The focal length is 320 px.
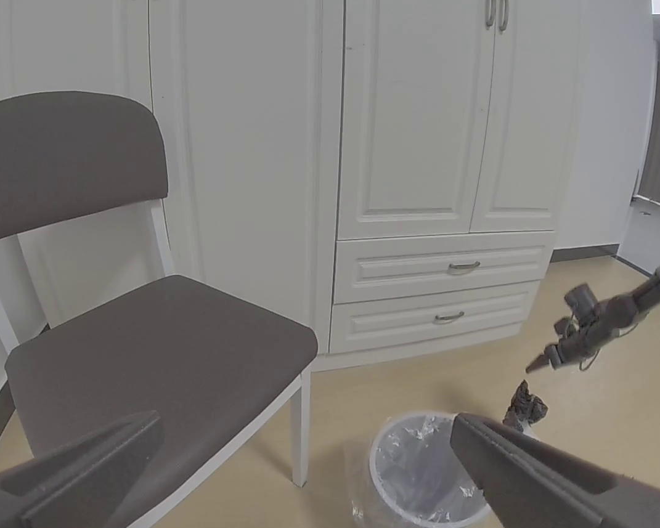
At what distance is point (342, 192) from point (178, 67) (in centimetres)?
44.9

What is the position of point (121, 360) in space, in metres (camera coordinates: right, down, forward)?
(-0.283, 0.133, 0.373)

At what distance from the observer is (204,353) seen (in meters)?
0.405

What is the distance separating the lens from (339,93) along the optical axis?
63.9 centimetres

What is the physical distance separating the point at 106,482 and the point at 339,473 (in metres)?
0.765

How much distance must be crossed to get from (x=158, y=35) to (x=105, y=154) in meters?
0.277

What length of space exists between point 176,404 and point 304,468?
41.5 centimetres

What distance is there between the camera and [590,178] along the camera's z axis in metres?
1.648

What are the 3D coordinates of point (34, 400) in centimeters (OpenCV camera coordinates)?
(-36.5, 17.4, 28.1)

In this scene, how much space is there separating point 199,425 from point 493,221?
908mm

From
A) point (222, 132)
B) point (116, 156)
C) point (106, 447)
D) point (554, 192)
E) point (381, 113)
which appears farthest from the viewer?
point (554, 192)

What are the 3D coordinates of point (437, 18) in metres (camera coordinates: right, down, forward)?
(0.259, -0.564, 0.609)

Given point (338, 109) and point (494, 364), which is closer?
point (338, 109)

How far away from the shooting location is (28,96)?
320mm

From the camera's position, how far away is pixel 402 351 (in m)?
1.032

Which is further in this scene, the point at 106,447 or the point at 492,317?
the point at 492,317

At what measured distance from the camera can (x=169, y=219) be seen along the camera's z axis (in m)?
0.661

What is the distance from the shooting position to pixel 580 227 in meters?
1.799

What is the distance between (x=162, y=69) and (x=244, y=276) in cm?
50.4

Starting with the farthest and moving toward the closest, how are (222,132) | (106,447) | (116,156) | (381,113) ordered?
1. (381,113)
2. (222,132)
3. (116,156)
4. (106,447)

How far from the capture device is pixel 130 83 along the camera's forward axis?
0.516 meters

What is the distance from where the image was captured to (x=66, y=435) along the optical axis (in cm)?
25.2

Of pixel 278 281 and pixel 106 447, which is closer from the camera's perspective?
pixel 106 447
